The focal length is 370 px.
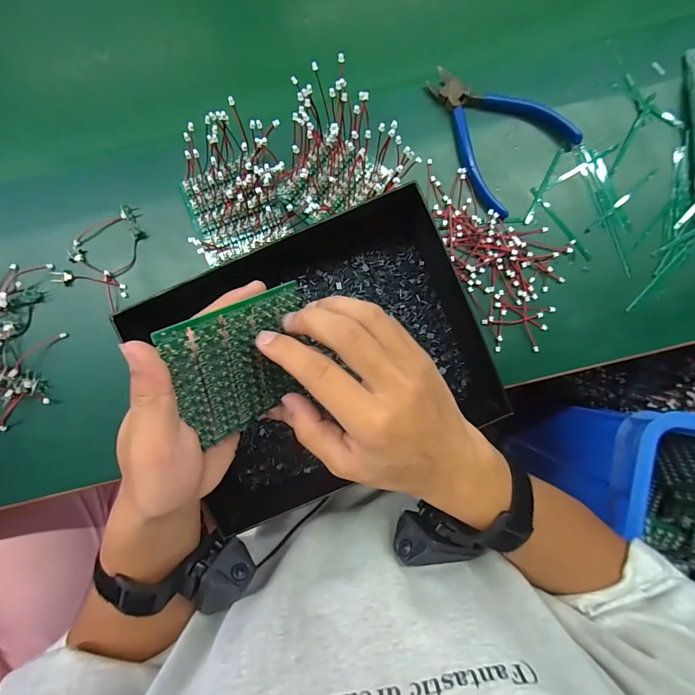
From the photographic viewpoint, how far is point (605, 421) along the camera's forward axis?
471 mm

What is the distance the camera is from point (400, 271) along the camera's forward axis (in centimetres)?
30.7

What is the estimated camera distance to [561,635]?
0.21 metres

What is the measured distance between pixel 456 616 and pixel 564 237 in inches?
13.00

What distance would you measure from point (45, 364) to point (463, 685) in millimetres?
408

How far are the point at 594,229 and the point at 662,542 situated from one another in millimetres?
483

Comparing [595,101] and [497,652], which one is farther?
[595,101]

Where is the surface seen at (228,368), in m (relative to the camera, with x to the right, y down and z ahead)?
(-0.068, 0.012, 0.213)

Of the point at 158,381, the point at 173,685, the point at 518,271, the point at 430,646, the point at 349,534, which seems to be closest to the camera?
the point at 158,381

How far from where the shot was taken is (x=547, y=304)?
1.149ft

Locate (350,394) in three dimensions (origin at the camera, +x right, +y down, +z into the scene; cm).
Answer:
(0.1, 2.4, 18.7)

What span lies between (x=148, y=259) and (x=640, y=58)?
0.52 m

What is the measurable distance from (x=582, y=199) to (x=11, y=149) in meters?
1.33

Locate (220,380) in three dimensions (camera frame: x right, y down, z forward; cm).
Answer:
(-7.3, 1.9, 21.1)

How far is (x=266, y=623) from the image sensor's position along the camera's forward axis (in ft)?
0.72

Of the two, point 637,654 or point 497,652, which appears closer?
point 497,652

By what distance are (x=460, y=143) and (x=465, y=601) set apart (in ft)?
1.22

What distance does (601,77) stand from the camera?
1.167 ft

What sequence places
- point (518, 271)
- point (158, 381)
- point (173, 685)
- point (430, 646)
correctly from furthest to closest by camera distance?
point (518, 271) → point (173, 685) → point (430, 646) → point (158, 381)

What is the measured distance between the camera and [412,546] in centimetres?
25.3

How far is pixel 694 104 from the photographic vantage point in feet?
1.15

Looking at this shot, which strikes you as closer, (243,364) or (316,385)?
(316,385)

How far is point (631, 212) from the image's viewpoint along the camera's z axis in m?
0.35
